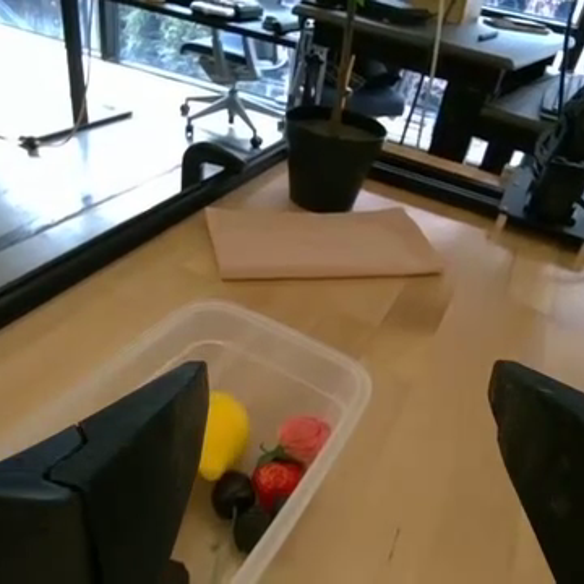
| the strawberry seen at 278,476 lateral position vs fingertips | Left by 2.4 centimeters. |
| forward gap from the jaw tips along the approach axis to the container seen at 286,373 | 18.1 centimeters. |
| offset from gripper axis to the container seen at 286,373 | Left by 2.1 centimeters, down by 9.4 centimeters. |
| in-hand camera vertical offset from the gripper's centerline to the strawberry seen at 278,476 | Down by 13.2 centimeters. |
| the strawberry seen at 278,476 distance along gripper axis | 13.6 centimeters. |
